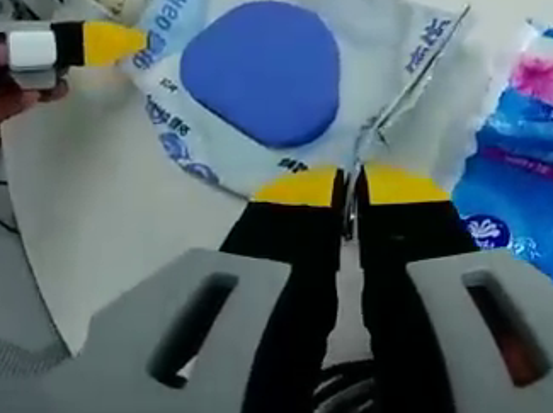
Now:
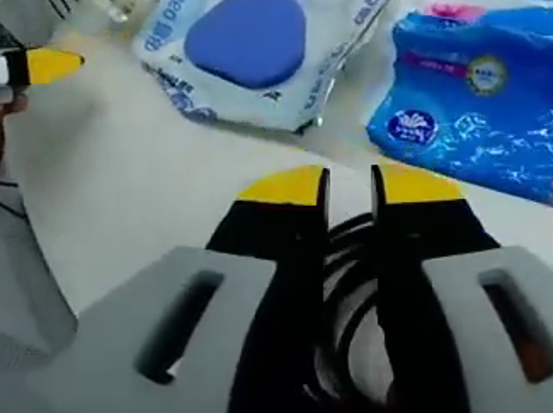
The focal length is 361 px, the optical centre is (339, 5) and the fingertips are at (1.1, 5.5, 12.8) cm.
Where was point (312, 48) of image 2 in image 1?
[348, 101]
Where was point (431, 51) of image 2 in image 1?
[523, 148]
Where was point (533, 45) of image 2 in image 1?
out of view
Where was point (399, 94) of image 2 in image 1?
[467, 191]
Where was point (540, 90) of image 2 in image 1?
out of view
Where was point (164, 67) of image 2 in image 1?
[153, 93]
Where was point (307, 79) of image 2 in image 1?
[340, 147]
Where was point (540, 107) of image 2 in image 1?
out of view
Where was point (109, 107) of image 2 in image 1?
[98, 134]
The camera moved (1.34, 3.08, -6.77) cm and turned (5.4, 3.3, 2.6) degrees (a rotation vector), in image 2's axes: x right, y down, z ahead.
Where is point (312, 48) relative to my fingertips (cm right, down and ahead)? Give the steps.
Same point in image 1: (348, 101)
Lens distortion: small
Corrected for the turn = (348, 101) rotated by (-5.4, -3.3, -2.6) degrees = (332, 138)
Shift in y = 138 - 48 = 90 px
Pixels from centre = 138 - 5 = 133 px
Depth = (focal length * move down - pixels from centre * move ahead) / shift = (361 * 3.08 - 133 * (-6.77)) / 90 = (1111.88 - (-900.41)) / 90 = 2012.29 / 90 = 22.4 cm
Right of the camera = (x - centre x) * depth / focal length = (312 - 339) * 22.4 / 361 = -1.7 cm
Down from the camera = (y - centre y) * depth / focal length = (48 - 5) * 22.4 / 361 = 2.7 cm
From the fingertips = (right, down, depth) - fingertips = (-1.7, 2.7, 22.4) - (1.1, 5.5, 12.8) = (-2.8, -2.8, 9.6) cm
If I closed now, would that point be between the fingertips? no
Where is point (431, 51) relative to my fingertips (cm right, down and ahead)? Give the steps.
Same point in image 1: (523, 148)
Lens distortion: too large to triangulate
Depth: about 16.5 cm
Right of the camera = (x - centre x) * depth / focal length = (431 - 339) * 16.5 / 361 = 4.2 cm
Down from the camera = (y - centre y) * depth / focal length = (51 - 5) * 16.5 / 361 = 2.1 cm
From the fingertips = (right, down, depth) - fingertips = (4.2, 2.1, 16.5) - (1.1, 5.5, 12.8) = (3.1, -3.4, 3.7) cm
If I closed now, would that point be between the fingertips? no
